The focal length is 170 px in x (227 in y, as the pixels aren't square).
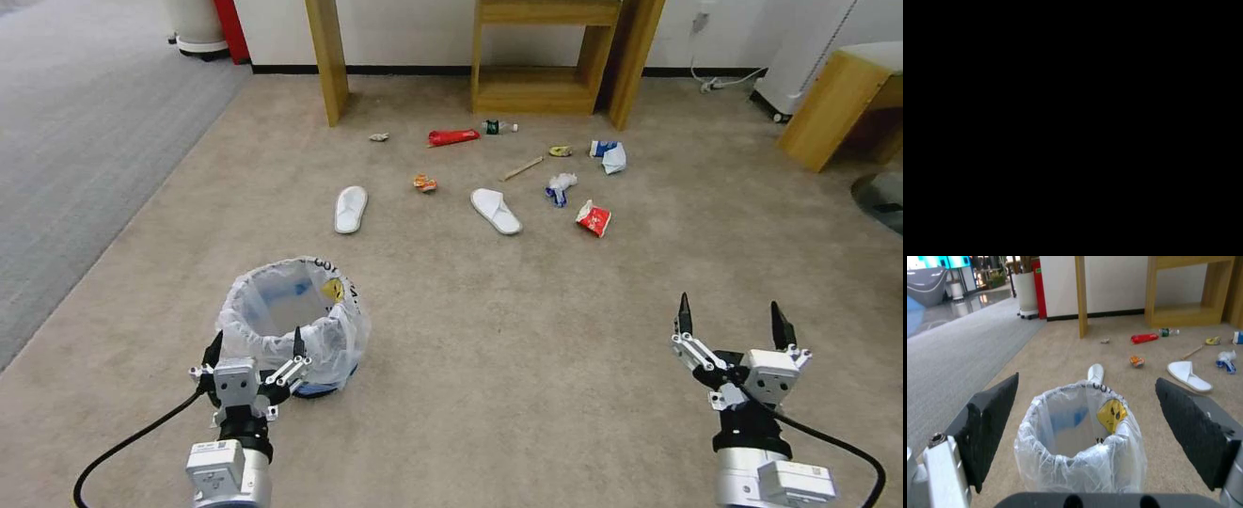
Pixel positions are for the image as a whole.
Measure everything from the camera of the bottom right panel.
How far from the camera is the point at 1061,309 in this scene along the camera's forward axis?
85.16 inches

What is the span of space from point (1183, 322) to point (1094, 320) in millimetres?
913

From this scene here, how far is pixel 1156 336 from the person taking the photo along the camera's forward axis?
135.9 cm

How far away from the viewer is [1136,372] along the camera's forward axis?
1039 millimetres

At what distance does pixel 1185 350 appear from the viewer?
1171mm

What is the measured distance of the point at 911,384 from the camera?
1322 millimetres

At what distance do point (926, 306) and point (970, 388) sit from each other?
5645mm

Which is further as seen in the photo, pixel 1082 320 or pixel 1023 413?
pixel 1082 320

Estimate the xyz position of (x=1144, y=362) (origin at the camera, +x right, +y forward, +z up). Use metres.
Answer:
(0.449, 1.122, 0.101)

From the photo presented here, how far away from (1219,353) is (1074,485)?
1.247m

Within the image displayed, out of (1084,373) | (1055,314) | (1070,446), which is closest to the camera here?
(1070,446)

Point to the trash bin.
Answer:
(1080, 441)

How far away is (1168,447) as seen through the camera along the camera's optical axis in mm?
630

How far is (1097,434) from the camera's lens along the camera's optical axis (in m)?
0.493

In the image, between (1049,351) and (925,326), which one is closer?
(1049,351)

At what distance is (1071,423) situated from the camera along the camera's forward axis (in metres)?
0.521

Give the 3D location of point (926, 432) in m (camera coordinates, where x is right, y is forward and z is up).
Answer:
(-0.772, 0.865, -0.191)

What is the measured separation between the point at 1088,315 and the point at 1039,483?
77.93 inches
